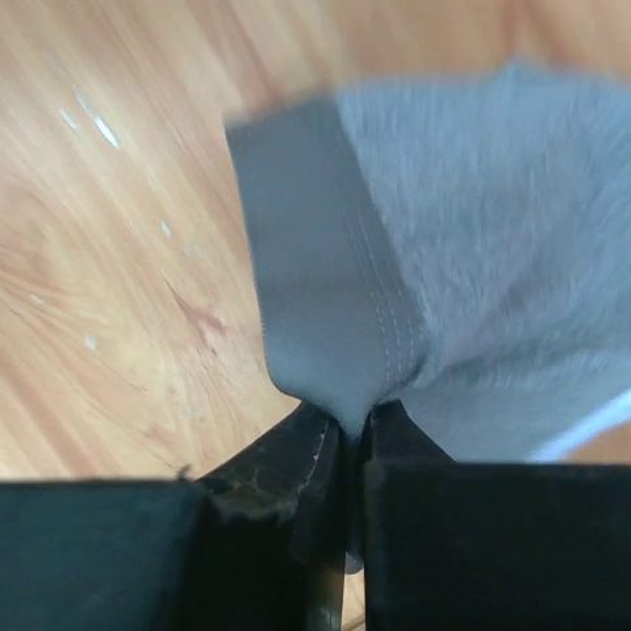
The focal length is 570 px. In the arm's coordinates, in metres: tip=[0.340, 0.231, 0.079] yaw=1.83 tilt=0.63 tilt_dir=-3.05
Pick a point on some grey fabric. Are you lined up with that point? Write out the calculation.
Grey fabric: at (593, 226)
Where the gripper would land, going straight down: (345, 310)
Gap right in the image: about 0.097 m
Gap up in the image: about 0.031 m
Image right, in the arm's axes = (cos(yaw), sin(yaw)) = (cos(1.83), sin(1.83)) = (-0.256, 0.967)
Image up, in the arm's axes = (-sin(yaw), cos(yaw)) = (-0.967, -0.256)
Move = gap right * image right + gap up * image up = 0.097 * (-0.256, 0.967) + 0.031 * (-0.967, -0.256) = (-0.055, 0.086) m
Target = tip + move = (0.340, 0.231) + (-0.055, 0.086) = (0.285, 0.317) m
Distance to move = sqrt((-0.055)^2 + 0.086^2) = 0.102 m
Lined up (within 0.02 m)? 0.102 >= 0.02, so no
